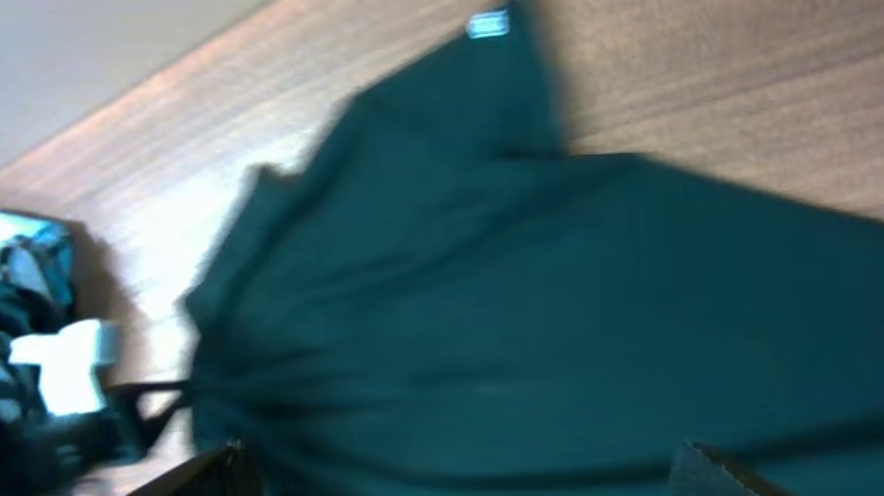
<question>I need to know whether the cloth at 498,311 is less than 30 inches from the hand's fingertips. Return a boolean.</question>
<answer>true</answer>
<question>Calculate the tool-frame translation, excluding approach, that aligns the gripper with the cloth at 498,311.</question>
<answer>right by 0.9 inches, down by 4.3 inches</answer>
